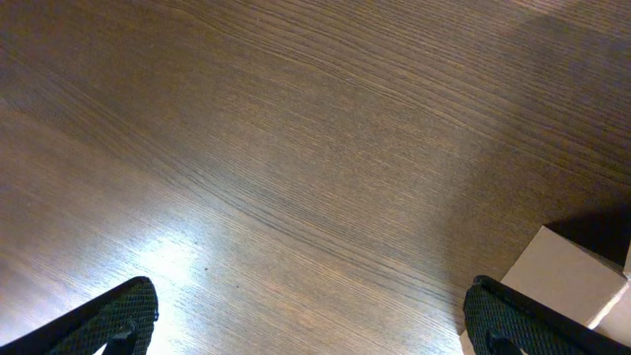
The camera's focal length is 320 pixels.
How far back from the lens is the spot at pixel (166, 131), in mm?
The spot at pixel (166, 131) sits about 348 millimeters away.

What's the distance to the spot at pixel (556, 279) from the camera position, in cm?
The spot at pixel (556, 279) sits about 22.8 centimeters away.

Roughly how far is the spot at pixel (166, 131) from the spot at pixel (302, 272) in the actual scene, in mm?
They're about 212 millimeters apart.

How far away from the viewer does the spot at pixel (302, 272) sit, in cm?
33.8 centimeters from the camera.

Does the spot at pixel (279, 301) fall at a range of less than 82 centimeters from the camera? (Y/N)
Y.

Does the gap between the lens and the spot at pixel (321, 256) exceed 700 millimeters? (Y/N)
N.

